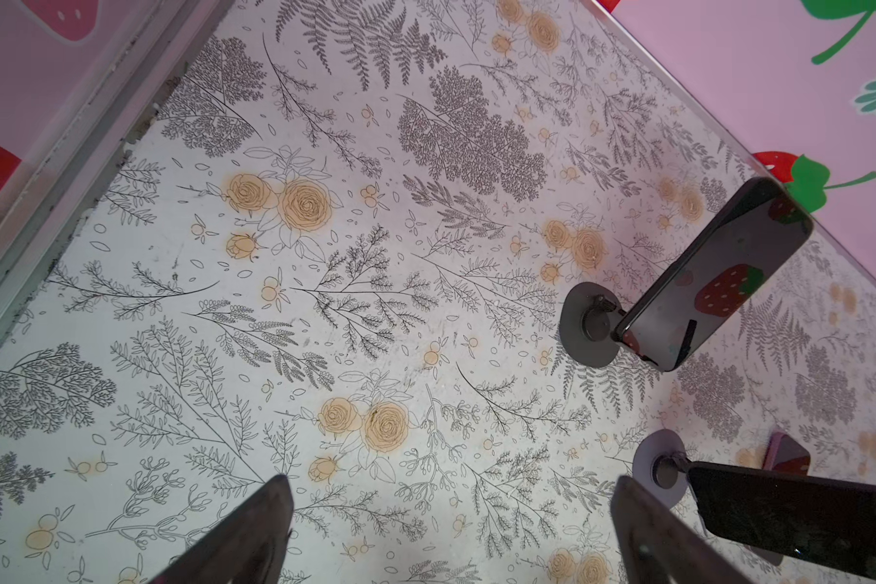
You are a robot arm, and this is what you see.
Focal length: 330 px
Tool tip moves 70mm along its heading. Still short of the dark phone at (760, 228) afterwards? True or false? true
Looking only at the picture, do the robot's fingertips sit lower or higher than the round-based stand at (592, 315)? lower
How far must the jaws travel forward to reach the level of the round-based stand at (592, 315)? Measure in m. 0.227
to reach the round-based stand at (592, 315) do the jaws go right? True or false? true
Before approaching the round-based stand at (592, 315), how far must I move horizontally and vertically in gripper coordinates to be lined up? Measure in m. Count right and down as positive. (0.138, 0.072)
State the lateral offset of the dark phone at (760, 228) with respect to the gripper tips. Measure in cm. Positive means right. 22.1
